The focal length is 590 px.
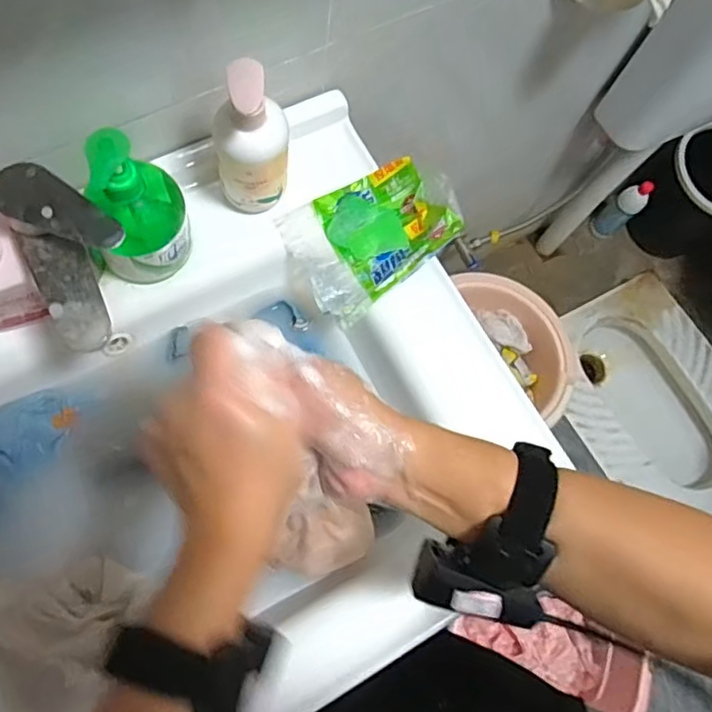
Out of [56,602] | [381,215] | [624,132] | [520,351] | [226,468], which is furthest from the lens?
[520,351]

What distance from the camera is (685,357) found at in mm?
1491

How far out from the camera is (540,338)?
1.221 metres

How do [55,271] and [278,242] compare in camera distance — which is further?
[278,242]

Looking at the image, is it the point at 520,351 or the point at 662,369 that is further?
the point at 662,369

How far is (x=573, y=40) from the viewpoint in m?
0.841

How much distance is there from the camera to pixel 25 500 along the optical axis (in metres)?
0.504

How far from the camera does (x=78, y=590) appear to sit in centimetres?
48.9

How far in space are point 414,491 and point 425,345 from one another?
0.241 m

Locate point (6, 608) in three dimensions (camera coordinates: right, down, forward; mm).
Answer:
(-290, 208, 478)

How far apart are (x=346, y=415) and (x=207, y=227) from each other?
323mm

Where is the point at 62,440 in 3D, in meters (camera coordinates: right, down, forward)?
(-0.266, 0.075, 0.518)

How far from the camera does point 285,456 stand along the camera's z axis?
11.84 inches

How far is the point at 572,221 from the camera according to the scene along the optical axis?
4.617 ft

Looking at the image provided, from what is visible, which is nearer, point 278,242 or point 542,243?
point 278,242

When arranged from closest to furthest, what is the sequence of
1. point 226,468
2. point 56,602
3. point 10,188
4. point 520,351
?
1. point 226,468
2. point 10,188
3. point 56,602
4. point 520,351

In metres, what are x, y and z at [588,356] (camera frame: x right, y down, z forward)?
(0.619, -0.002, 1.640)

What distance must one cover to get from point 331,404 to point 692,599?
0.608 ft

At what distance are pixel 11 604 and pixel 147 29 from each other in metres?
0.501

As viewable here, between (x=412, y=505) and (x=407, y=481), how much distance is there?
0.58 inches

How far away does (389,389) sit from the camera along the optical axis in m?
0.566

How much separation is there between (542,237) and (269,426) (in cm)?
136.4

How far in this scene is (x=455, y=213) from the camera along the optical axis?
0.529 meters
